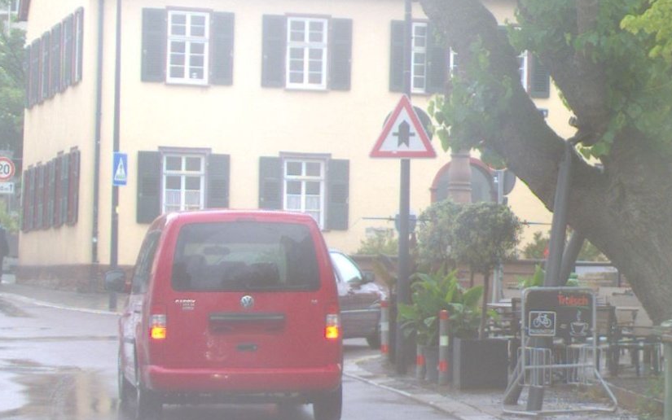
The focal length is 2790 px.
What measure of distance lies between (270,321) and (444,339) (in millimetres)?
7500

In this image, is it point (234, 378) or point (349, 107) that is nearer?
point (234, 378)

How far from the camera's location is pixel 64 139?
68.4 m

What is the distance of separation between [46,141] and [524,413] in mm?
56391

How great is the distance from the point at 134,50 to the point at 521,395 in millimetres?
35224

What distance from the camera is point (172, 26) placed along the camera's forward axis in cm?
6076

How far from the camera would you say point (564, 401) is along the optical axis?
987 inches

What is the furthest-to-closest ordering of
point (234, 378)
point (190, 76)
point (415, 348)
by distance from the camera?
point (190, 76)
point (415, 348)
point (234, 378)

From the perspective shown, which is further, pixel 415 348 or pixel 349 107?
pixel 349 107

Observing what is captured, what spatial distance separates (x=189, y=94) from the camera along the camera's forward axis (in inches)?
2397

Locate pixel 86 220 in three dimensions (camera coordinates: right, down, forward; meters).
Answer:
(-5.61, 0.23, 63.39)

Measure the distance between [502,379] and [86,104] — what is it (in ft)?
122

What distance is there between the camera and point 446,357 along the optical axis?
30.1m

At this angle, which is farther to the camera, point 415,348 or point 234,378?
point 415,348

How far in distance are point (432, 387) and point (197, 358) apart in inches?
219

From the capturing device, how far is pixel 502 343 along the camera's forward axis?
28.4 meters

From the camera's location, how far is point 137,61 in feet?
199

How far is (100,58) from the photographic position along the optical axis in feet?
206

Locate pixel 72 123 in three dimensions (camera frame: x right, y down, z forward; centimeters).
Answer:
(-628, -205, 6710)

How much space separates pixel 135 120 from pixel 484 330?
31347 mm

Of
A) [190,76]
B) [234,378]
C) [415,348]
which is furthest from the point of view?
[190,76]

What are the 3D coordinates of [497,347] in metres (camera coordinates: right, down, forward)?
(1.64, 1.40, 28.39)

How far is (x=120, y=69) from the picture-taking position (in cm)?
6058
